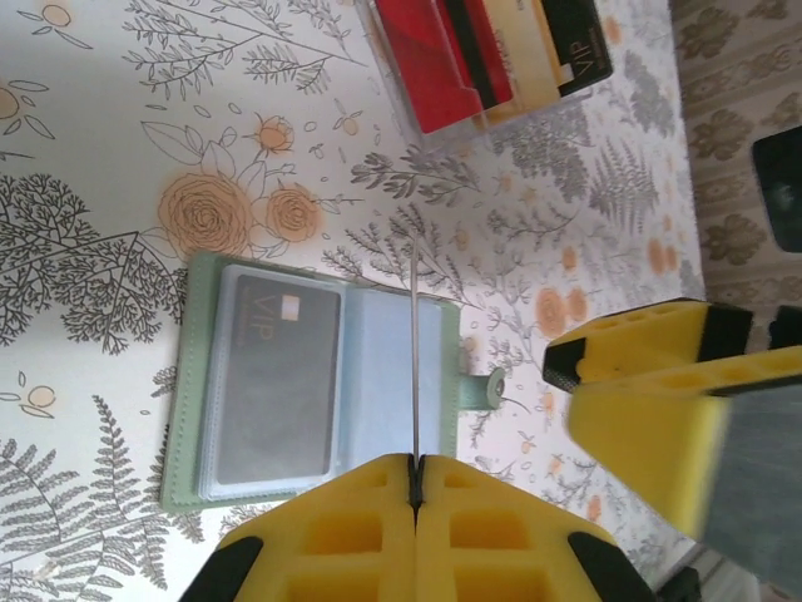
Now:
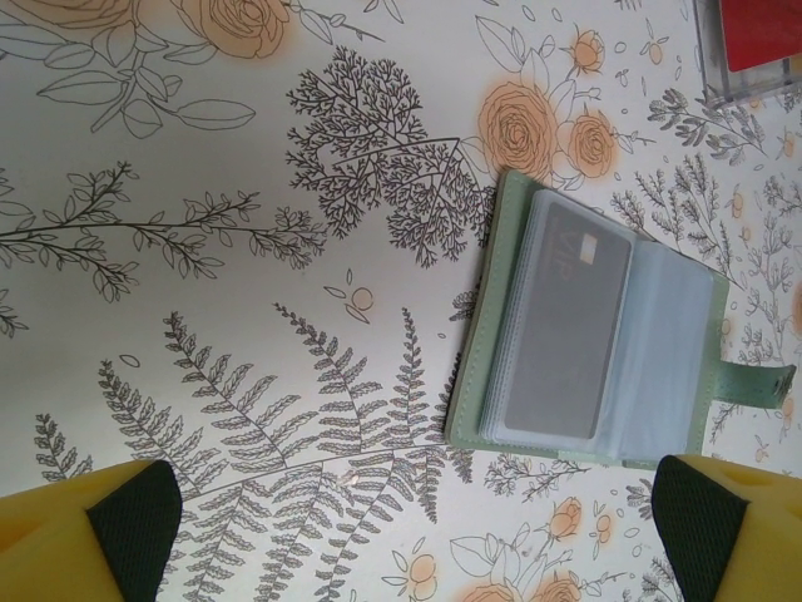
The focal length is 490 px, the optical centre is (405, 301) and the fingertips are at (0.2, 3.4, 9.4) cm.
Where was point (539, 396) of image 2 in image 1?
[256, 448]
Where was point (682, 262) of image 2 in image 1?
[397, 300]
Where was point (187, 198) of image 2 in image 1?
out of view
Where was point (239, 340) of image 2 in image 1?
out of view
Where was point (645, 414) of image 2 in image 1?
[384, 439]
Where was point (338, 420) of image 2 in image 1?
[27, 517]
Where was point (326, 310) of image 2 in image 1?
out of view
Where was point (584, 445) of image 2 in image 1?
[319, 481]
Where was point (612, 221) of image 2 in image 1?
[322, 277]
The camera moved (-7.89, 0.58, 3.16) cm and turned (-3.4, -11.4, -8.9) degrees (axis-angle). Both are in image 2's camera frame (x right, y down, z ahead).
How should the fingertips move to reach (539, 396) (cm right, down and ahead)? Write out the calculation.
Same point in image 1: (256, 448)
Lens distortion: small
Corrected for the turn = (256, 448) rotated by (3.4, 11.4, 8.9) degrees = (341, 395)
Shift in x = 341 - 539 = -198 px
Pixels from centre = 341 - 405 = -64 px
Depth = (focal length * move right - pixels from centre * move ahead) / shift = (490 * (-7.89) - (-64) * 3.16) / (-198) = (-3866.1 - (-202.24)) / (-198) = -3663.86 / (-198) = 18.5 cm
Right of the camera = (x - centre x) * depth / focal length = (539 - 405) * 18.5 / 490 = 5.1 cm
Down from the camera = (y - centre y) * depth / focal length = (396 - 301) * 18.5 / 490 = 3.6 cm
Offset = (right, down, depth) - fingertips = (5.1, 3.6, 18.5) - (0.2, 3.4, 9.4) = (4.9, 0.2, 9.1) cm
Is that point where the fingertips would close? no
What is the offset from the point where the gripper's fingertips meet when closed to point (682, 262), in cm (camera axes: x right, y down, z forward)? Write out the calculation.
Same point in image 1: (397, 300)
Lens distortion: small
Corrected for the turn = (397, 300) rotated by (3.4, 11.4, 8.9) degrees = (498, 277)
Shift in x = 498 - 682 = -184 px
Pixels from centre = 498 - 405 = 93 px
Depth = (focal length * move right - pixels from centre * move ahead) / shift = (490 * (-7.89) - 93 * 3.16) / (-184) = (-3866.1 - 293.88) / (-184) = -4159.98 / (-184) = 22.6 cm
Right of the camera = (x - centre x) * depth / focal length = (682 - 405) * 22.6 / 490 = 12.8 cm
Down from the camera = (y - centre y) * depth / focal length = (262 - 301) * 22.6 / 490 = -1.8 cm
Offset = (right, down, depth) - fingertips = (12.8, -1.8, 22.6) - (0.2, 3.4, 9.4) = (12.6, -5.2, 13.2) cm
Is that point where the fingertips would close? no
